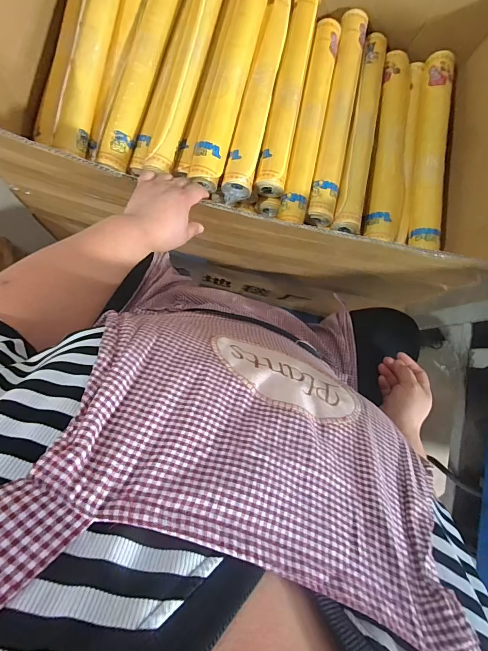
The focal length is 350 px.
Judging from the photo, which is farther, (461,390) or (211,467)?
(461,390)

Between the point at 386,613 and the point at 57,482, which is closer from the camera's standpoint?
the point at 57,482

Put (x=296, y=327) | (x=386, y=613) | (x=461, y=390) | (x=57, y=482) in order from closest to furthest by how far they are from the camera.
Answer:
(x=57, y=482), (x=386, y=613), (x=296, y=327), (x=461, y=390)

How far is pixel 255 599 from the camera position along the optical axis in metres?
0.15

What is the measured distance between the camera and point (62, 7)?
738mm

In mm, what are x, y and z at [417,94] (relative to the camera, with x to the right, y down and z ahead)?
(448, -598, 897)

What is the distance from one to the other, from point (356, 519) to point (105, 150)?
2.530 ft

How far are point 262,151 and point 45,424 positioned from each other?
2.340 ft

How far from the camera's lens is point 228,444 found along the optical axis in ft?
0.67

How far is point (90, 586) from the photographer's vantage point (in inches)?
5.33

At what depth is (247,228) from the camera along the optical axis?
57.7 centimetres

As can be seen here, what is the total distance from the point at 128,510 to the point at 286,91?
872mm

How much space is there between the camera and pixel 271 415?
0.766 ft

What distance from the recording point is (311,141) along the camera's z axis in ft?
2.57

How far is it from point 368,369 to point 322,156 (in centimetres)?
49.4

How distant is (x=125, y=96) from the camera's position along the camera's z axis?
0.72 metres

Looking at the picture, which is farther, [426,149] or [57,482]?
[426,149]

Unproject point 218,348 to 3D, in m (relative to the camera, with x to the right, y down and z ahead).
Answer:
(-0.019, 0.018, 0.267)

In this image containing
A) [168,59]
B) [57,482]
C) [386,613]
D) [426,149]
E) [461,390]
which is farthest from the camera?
[461,390]

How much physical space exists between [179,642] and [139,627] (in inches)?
0.65

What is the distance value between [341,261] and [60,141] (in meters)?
0.60

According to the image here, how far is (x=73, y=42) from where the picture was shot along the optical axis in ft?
2.30

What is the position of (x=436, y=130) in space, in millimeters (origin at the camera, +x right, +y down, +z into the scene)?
(475, -482, 859)
